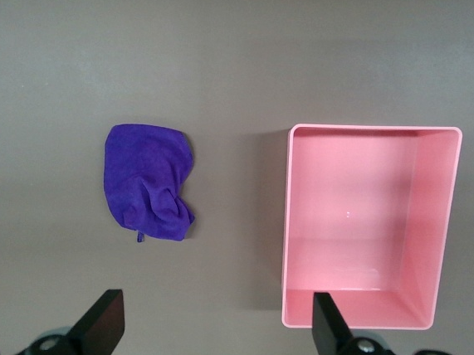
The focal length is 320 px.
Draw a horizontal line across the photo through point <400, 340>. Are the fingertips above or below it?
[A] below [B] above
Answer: [B] above
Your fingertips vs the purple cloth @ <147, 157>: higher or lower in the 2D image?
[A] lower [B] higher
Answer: [A] lower
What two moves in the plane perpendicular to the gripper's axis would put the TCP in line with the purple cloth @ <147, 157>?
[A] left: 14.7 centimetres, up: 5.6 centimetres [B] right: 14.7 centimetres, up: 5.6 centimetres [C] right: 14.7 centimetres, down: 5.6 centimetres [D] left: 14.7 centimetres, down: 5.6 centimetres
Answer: [A] left: 14.7 centimetres, up: 5.6 centimetres
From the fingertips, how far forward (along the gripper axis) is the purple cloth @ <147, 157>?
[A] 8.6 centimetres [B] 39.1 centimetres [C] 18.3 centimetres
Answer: [B] 39.1 centimetres
